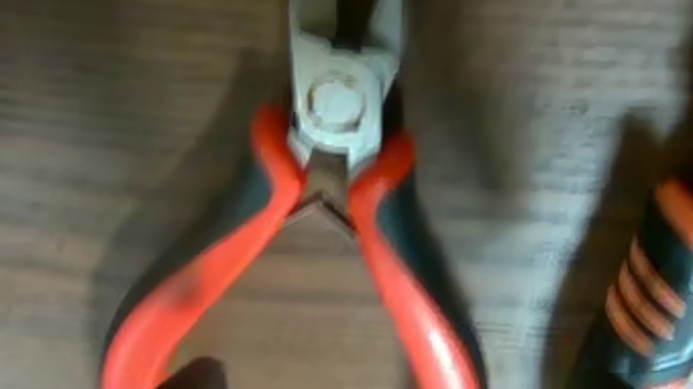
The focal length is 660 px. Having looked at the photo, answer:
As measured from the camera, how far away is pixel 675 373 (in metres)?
0.10

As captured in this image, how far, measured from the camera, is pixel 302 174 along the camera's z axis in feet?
0.32

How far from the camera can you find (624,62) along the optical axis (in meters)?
0.09

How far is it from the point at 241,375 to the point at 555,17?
9.1 centimetres

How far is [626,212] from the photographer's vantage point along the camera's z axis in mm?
107

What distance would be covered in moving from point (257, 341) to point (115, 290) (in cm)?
2.8

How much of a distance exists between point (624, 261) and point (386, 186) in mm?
47

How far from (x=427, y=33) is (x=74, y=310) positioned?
0.09 m

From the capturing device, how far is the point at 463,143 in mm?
104

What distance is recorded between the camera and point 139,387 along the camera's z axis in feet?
0.40

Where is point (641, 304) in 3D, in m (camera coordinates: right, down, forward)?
(0.045, 0.017, 0.100)

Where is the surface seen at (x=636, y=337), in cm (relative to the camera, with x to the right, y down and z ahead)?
(4.5, 2.2, 10.1)

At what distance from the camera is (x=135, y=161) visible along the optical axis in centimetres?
11.3

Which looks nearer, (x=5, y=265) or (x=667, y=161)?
(x=667, y=161)

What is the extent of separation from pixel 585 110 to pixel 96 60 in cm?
7.6

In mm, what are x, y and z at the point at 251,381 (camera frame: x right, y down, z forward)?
(-18, 37, 136)

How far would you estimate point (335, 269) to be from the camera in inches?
4.71

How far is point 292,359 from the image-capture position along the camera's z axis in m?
0.13

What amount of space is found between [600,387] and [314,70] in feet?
0.18
